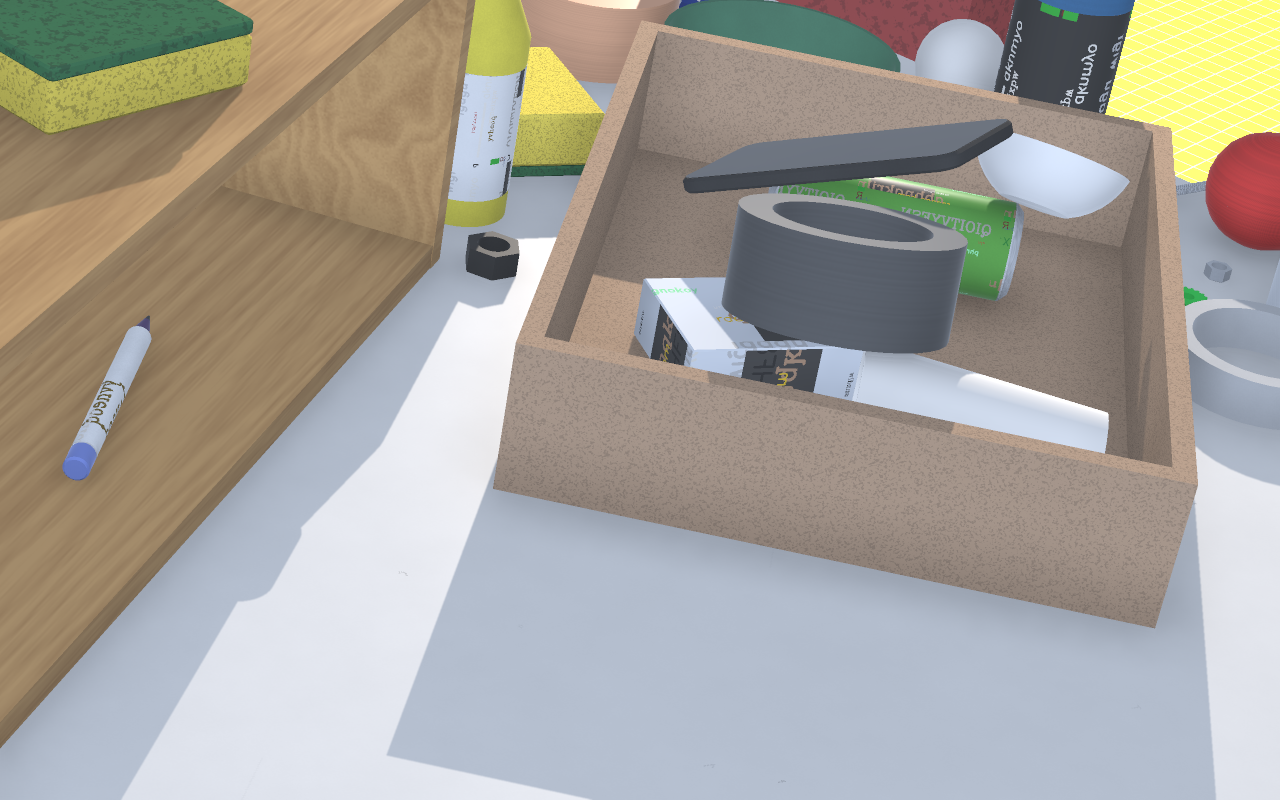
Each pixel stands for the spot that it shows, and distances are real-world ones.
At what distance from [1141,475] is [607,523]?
23.4cm

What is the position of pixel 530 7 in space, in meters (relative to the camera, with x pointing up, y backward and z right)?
(0.233, -1.662, -0.065)

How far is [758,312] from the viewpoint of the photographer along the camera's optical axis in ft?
4.168

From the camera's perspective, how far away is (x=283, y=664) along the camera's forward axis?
1.110 meters

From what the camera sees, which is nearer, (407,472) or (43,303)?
(43,303)

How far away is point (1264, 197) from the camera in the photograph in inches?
61.79

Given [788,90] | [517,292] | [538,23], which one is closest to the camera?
[517,292]

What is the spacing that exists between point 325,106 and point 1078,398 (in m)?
0.406

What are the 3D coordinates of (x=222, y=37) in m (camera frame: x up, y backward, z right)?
(0.146, -1.126, -0.168)

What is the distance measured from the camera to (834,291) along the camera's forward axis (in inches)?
49.27

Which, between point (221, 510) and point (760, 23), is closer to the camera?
point (221, 510)

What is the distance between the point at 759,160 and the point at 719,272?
67 millimetres

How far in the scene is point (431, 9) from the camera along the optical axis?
1362 millimetres

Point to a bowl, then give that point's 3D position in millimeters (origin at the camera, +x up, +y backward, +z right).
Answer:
(1049, 177), at (113, -1425, 209)

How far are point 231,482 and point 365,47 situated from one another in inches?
7.81

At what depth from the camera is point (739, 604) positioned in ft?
3.939

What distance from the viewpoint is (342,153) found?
1411 mm

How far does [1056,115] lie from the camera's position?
1.544 meters
